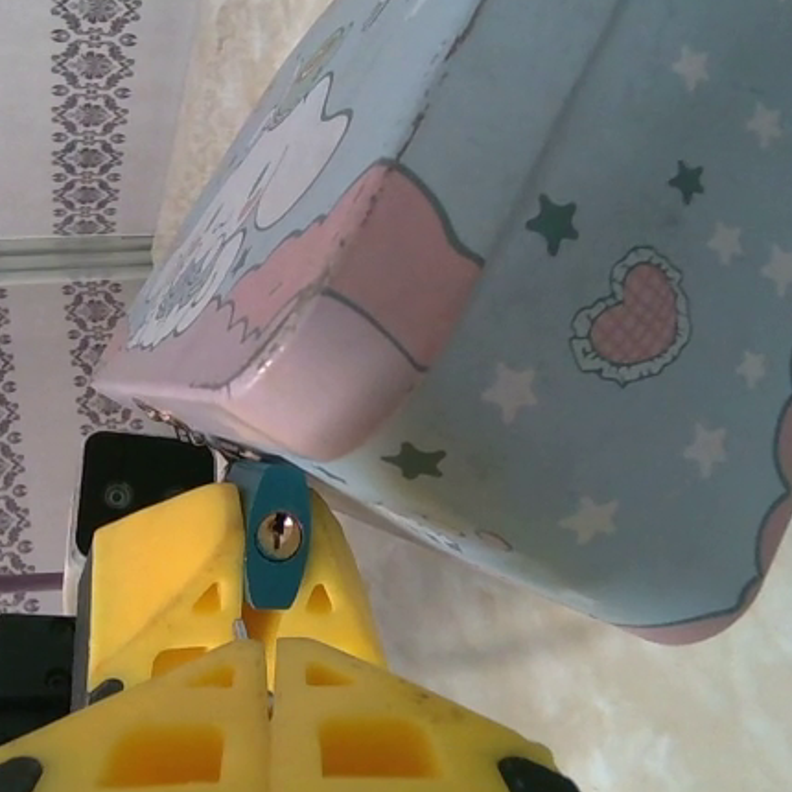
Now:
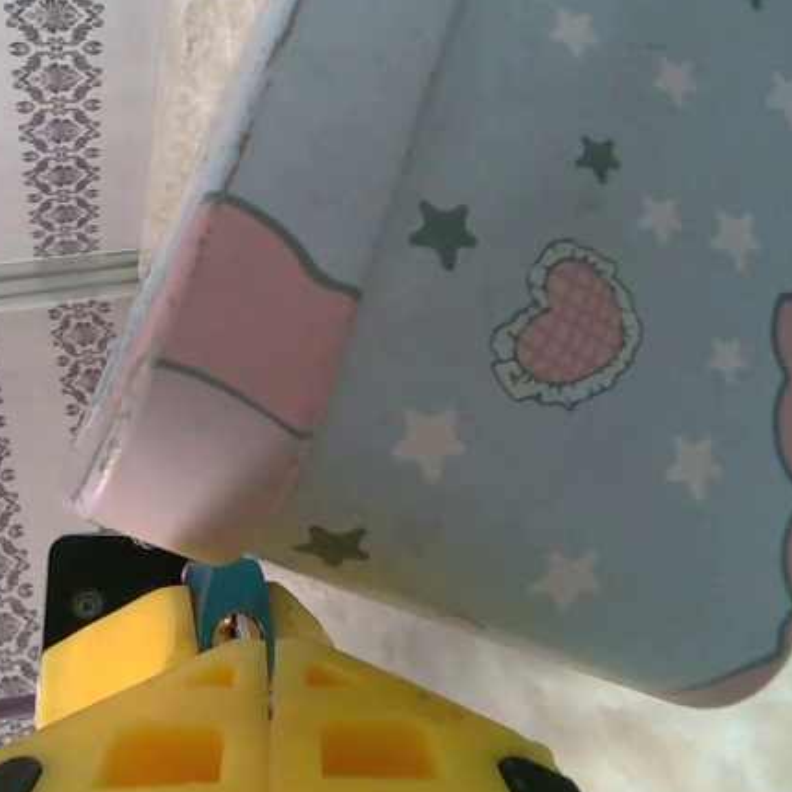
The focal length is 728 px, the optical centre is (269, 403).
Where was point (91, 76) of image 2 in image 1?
[123, 66]
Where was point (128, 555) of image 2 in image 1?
[159, 454]
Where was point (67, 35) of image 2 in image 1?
[105, 27]
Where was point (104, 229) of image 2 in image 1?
[121, 212]
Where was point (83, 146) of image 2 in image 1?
[110, 131]
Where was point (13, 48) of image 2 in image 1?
[55, 35]
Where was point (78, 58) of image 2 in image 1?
[113, 48]
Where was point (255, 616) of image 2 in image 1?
moved
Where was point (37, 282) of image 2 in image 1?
[54, 259]
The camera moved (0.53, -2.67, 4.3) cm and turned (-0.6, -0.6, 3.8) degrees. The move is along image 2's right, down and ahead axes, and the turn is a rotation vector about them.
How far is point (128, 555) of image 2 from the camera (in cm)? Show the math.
Same point in image 1: (159, 454)
Lens distortion: small
Without the rotation = (159, 454) rotated by (0.6, 0.6, -3.8) degrees = (170, 453)
Shift in y = 453 - 555 = -102 px
Pixels from centre = 453 - 403 = 50 px
Depth = (focal length * move down - pixels from centre * move ahead) / shift = (728 * (-2.67) - 50 * 4.3) / (-102) = (-1943.76 - 215) / (-102) = -2158.76 / (-102) = 21.2 cm
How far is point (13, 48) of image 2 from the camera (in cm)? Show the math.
Same point in image 1: (55, 35)
Lens distortion: small
Without the rotation = (55, 35) rotated by (0.6, 0.6, -3.8) degrees = (38, 41)
Shift in x = 38 - 13 = 25 px
Pixels from centre = 38 - 269 = -231 px
Depth = (focal length * move right - pixels from centre * move ahead) / shift = (728 * 0.53 - (-231) * 4.3) / 25 = (385.84 - (-993.3)) / 25 = 1379.14 / 25 = 55.2 cm
